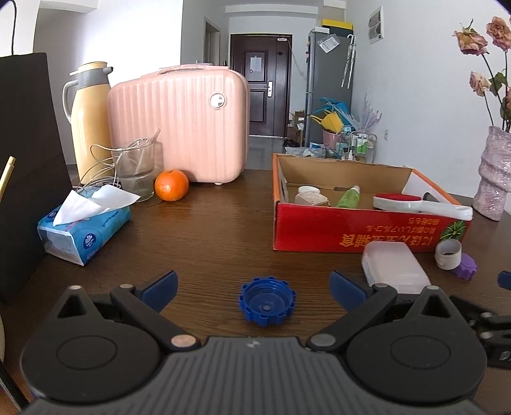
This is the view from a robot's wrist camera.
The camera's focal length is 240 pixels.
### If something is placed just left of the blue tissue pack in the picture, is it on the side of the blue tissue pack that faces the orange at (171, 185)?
no

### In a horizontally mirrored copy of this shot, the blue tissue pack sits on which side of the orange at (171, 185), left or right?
right

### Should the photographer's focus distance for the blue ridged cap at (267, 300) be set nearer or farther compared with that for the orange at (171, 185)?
nearer

